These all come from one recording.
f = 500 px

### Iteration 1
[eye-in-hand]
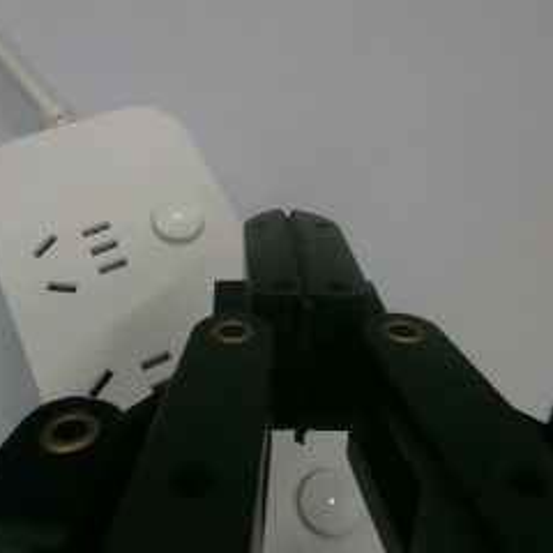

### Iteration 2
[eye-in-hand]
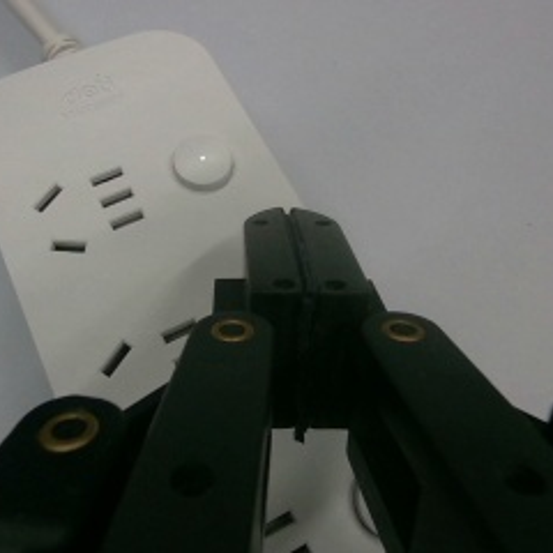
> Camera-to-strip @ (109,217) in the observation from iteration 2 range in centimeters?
11.8 centimetres
